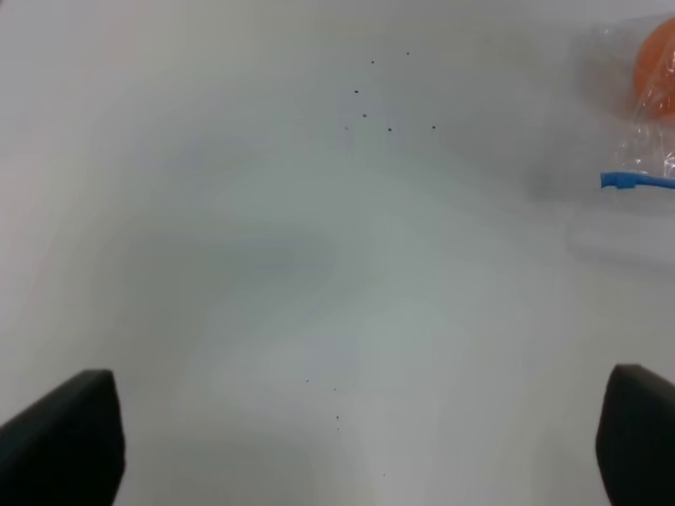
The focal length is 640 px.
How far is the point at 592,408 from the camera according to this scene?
38.5cm

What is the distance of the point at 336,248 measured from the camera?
0.434m

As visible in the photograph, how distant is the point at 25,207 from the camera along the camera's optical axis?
0.447m

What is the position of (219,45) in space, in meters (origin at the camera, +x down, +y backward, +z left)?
(-0.172, -0.525, 0.101)

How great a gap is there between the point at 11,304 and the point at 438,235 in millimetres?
283

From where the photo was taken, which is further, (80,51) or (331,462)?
(80,51)

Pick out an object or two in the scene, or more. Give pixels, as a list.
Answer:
- orange (655, 66)

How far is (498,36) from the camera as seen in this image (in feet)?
1.789

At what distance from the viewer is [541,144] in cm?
48.3

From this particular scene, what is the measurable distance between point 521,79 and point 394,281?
0.215 meters

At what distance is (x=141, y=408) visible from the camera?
385 mm

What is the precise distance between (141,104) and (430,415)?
0.313 metres

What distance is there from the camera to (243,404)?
385 mm

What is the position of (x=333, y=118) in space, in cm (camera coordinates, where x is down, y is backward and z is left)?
(-10.6, -49.0, 0.7)

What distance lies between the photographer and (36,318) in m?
0.410

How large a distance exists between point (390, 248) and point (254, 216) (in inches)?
3.81
